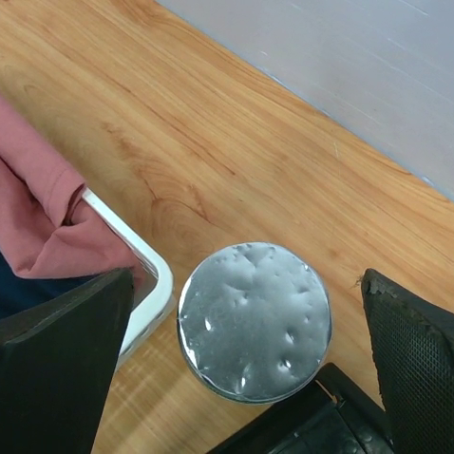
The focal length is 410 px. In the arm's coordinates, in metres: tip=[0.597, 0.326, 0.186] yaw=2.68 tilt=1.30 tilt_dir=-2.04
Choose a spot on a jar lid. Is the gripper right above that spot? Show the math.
Jar lid: at (253, 316)
Going straight down, the gripper lands at: (243, 277)
Error right in the picture ≈ 0.004 m
Error up in the picture ≈ -0.013 m
Picture right, in the arm's axes = (cos(yaw), sin(yaw)) = (cos(2.68), sin(2.68)) = (-0.895, 0.445)
Picture up, in the arm's axes = (-sin(yaw), cos(yaw)) = (-0.445, -0.895)
Move = error right · picture right + error up · picture up = 0.004 · (-0.895, 0.445) + (-0.013) · (-0.445, -0.895) = (0.002, 0.013) m
New position = tip + move = (0.597, 0.326) + (0.002, 0.013) = (0.599, 0.339) m
Distance to move = √(0.002² + 0.013²) = 0.013 m
Lined up (within 0.02 m)? 0.013 < 0.02, so yes
